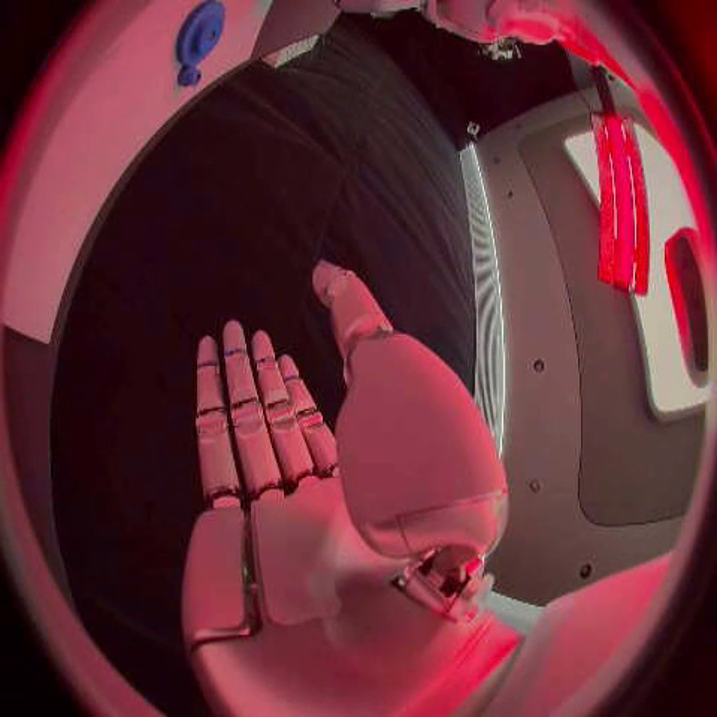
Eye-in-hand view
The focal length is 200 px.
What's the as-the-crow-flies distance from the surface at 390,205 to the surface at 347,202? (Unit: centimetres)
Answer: 27.5 cm
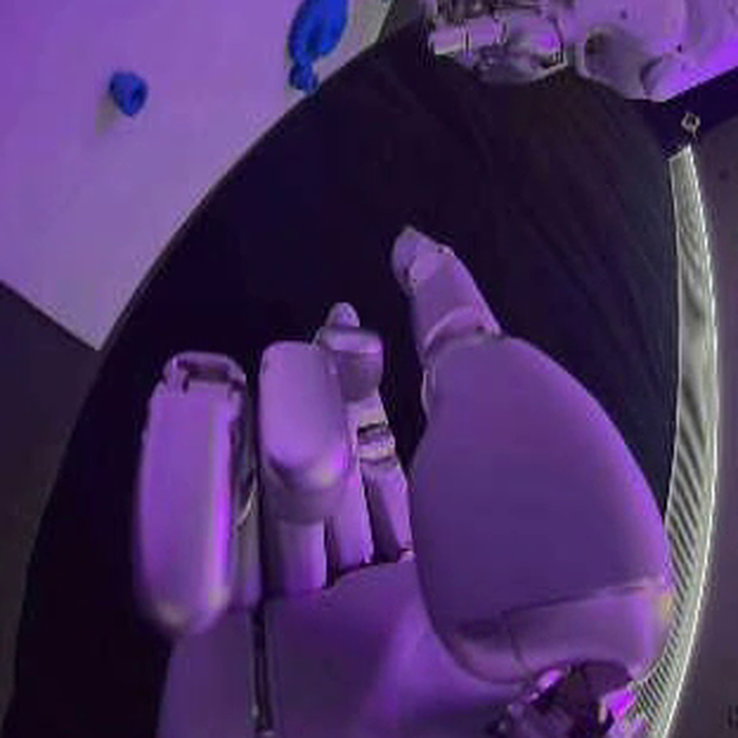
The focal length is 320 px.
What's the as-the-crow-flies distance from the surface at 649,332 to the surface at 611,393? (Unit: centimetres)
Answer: 45.1 cm
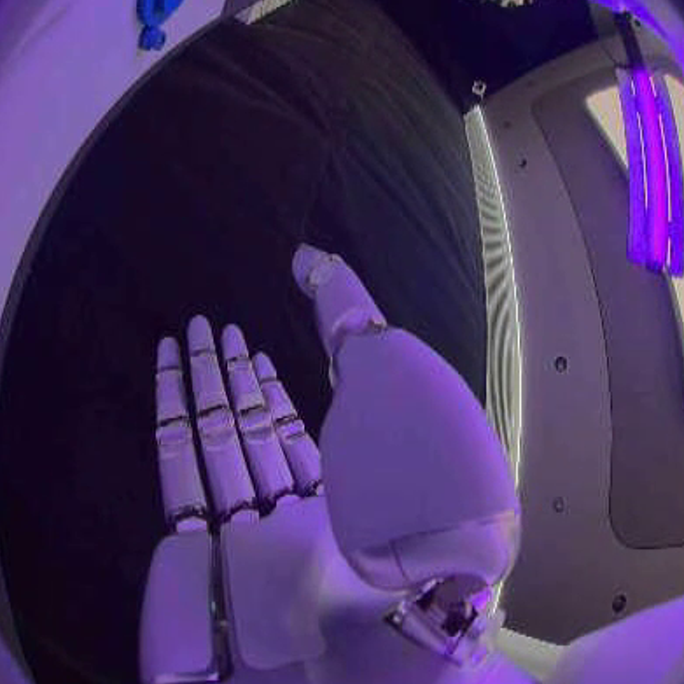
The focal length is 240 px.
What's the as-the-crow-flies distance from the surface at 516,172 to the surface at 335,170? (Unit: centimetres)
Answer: 173.8 cm
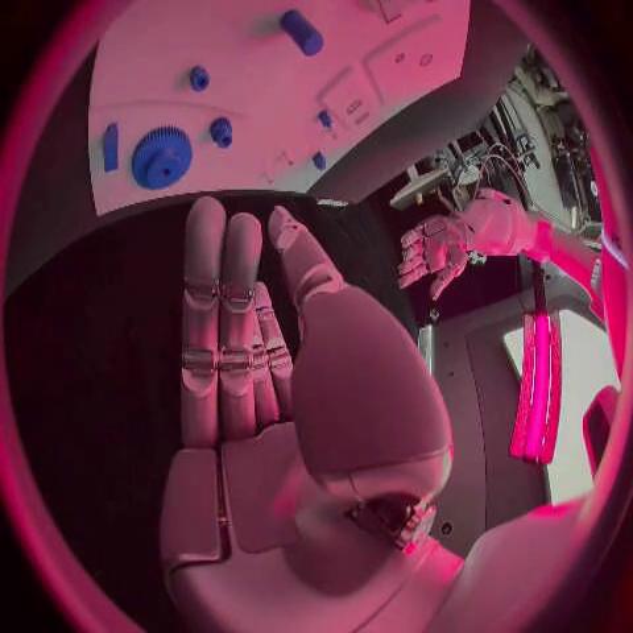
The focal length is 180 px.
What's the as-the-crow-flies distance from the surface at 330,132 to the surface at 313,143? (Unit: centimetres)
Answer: 3.1 cm
